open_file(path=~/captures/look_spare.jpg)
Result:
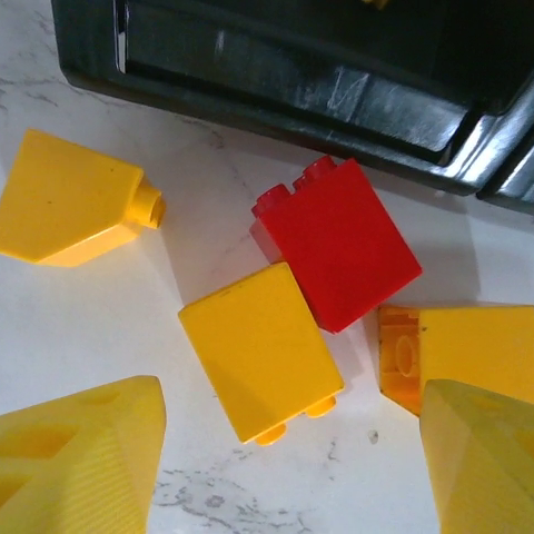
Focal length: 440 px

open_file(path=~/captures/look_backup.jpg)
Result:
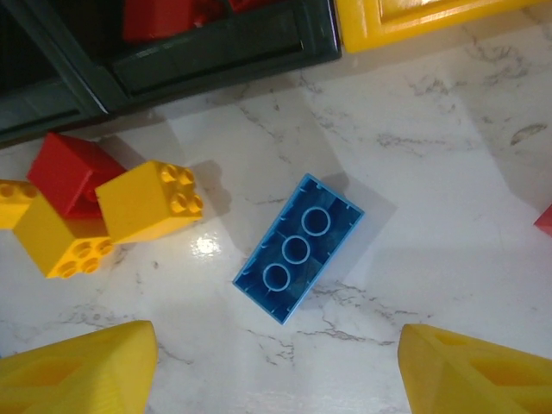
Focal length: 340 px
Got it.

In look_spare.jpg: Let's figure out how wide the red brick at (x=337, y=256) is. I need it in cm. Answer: Around 3.2 centimeters
